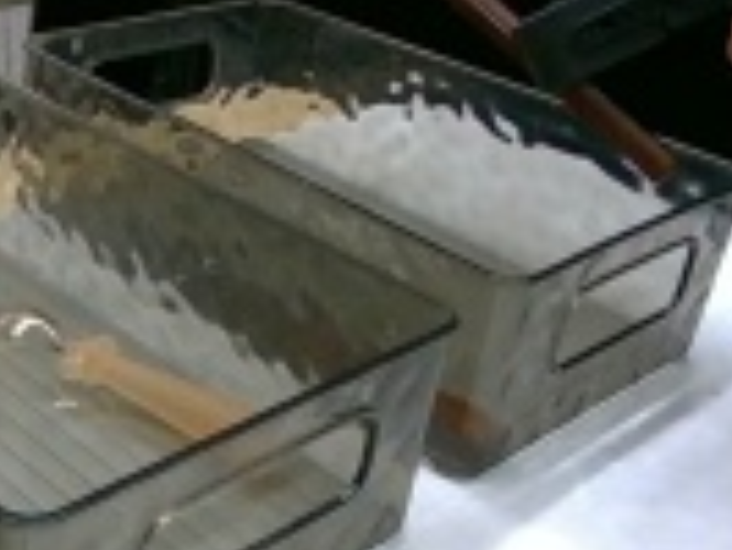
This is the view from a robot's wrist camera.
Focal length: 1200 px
- deeper object, point (244, 316) vs point (123, 101): Point (123, 101).
- the wooden-handled spoon @ (134, 387) depth value: 40.8 centimetres.
- point (718, 173) camera range: 47.6 centimetres.
- farther from lens, point (63, 156) or point (624, 547): Point (63, 156).
- point (107, 200) z-depth: 43.5 centimetres.
- lens-to-point (481, 327) distance: 37.4 centimetres.
- straight-line distance the wooden-handled spoon @ (134, 387) to point (624, 547): 16.9 centimetres.
